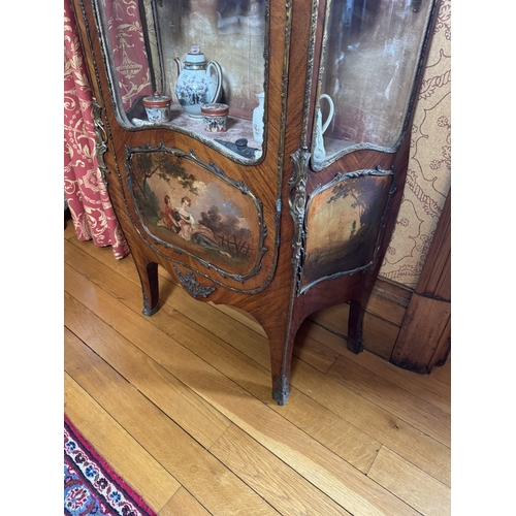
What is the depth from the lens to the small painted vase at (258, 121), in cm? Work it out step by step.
Opposite edges: (258, 93), (257, 142)
True span parallel to the image plane: about 10.7 cm
Apparent span = sqrt((258 - 257)^2 + (142 - 93)^2) = 49 px
Focal length: about 370 px
Distance from the camera = focal length * true span / apparent span = 370 * 10.7 / 49 = 80.8 cm
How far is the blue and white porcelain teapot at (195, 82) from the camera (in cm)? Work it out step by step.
Opposite edges: (196, 46), (200, 118)
True span parallel to the image plane: about 18.7 cm
Apparent span = sqrt((200 - 196)^2 + (118 - 46)^2) = 72 px
Distance from the camera = focal length * true span / apparent span = 370 * 18.7 / 72 = 96.1 cm
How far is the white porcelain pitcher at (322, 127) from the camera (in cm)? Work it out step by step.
Opposite edges: (327, 94), (317, 160)
True span parallel to the image plane: about 13.7 cm
Apparent span = sqrt((327 - 317)^2 + (160 - 94)^2) = 67 px
Distance from the camera = focal length * true span / apparent span = 370 * 13.7 / 67 = 75.7 cm
